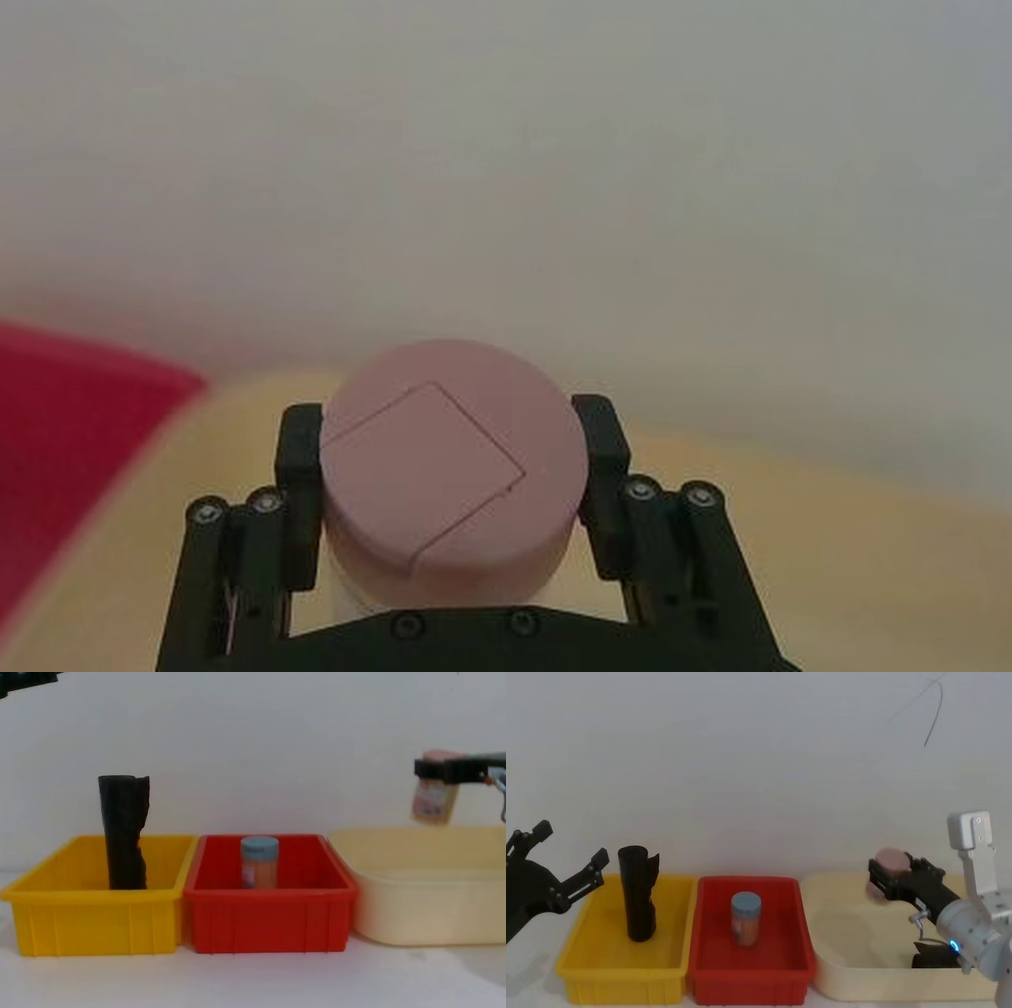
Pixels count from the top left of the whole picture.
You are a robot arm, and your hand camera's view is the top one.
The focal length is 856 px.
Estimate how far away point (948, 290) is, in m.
0.326
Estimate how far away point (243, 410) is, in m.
0.338
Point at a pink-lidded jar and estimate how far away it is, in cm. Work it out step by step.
Location: (445, 497)
Edges: (323, 476), (588, 468)
Span in pixels = √((588 − 323)² + (476 − 468)²) = 265 px
Physical span ≈ 4.6 cm
Distance from the camera = focal length × physical span ÷ span in pixels = 856 × 4.6 ÷ 265 = 14.9 cm
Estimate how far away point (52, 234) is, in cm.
44.0
